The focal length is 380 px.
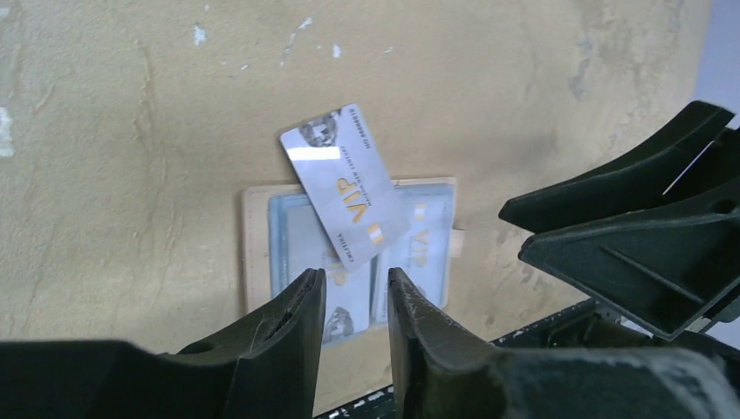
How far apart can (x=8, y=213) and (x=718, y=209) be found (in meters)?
0.28

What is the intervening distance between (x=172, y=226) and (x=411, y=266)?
0.15 meters

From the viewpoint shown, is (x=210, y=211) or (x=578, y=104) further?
(x=578, y=104)

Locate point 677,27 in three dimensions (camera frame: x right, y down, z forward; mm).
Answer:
(390, -240, 480)

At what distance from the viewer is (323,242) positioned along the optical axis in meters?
0.21

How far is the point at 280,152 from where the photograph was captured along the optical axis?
19.8 centimetres

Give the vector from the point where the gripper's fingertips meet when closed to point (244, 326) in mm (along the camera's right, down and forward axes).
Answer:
(-22, 1, -63)

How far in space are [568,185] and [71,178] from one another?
233 millimetres

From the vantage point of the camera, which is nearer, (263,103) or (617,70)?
(263,103)

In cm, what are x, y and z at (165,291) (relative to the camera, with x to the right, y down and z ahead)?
(-10.0, 3.7, 17.7)

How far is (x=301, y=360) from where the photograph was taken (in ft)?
0.29

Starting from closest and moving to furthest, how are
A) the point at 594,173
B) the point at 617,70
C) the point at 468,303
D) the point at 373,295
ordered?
the point at 594,173, the point at 373,295, the point at 468,303, the point at 617,70

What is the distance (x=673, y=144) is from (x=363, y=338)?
0.21m

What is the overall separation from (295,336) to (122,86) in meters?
0.14

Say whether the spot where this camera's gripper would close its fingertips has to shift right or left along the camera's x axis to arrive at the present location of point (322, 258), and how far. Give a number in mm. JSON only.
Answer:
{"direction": "left", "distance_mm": 23}

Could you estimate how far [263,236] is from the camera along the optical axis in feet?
0.64

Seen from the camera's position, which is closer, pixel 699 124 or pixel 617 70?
pixel 699 124

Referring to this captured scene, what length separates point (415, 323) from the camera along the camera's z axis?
0.09m

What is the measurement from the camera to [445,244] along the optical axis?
270 millimetres

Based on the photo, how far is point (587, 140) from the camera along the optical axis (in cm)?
39.4

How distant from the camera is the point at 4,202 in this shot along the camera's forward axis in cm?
13.8

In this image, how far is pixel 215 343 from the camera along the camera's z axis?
0.07 meters

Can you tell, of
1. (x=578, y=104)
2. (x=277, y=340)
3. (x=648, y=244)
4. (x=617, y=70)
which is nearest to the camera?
(x=277, y=340)

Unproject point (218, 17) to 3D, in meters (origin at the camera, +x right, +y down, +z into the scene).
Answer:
(-0.071, -0.089, 0.168)

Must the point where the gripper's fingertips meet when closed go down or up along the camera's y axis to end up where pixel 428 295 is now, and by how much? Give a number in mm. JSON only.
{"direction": "down", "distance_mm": 34}

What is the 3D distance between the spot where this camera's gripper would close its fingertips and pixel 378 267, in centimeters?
9.1
